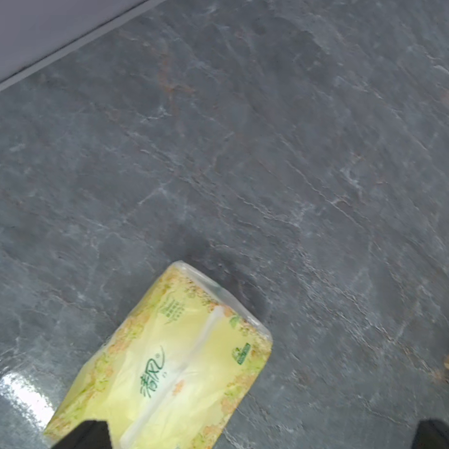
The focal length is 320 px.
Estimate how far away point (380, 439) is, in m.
0.306
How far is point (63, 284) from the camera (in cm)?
23.8
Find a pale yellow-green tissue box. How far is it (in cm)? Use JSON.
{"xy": [169, 376], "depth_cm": 21.8}
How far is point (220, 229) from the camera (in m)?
0.276
